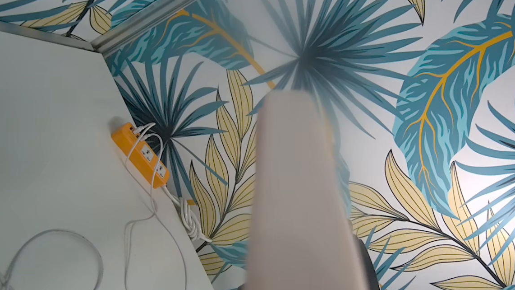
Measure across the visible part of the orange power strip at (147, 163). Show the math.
Actual size ≈ 16.0 cm
Opposite edges: (119, 128), (164, 184)
Apparent size = √((164 − 119)² + (184 − 128)²) = 72 px
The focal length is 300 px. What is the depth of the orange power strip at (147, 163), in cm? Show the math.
Distance from the camera = focal length × actual size / apparent size = 300 × 16.0 / 72 = 66.7 cm
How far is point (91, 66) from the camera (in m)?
0.717
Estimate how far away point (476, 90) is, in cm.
71.4
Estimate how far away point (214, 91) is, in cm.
79.8
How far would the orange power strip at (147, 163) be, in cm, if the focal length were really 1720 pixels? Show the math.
Distance from the camera = focal length × actual size / apparent size = 1720 × 16.0 / 72 = 382.2 cm
